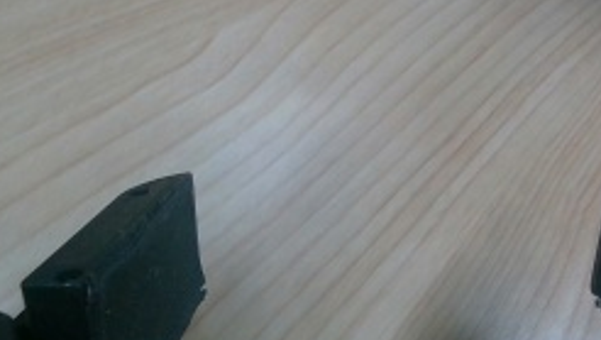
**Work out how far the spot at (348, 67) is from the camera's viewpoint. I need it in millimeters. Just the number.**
149

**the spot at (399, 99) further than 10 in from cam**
No.

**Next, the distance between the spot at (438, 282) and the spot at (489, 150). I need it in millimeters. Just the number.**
44

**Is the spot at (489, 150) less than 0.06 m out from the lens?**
No.

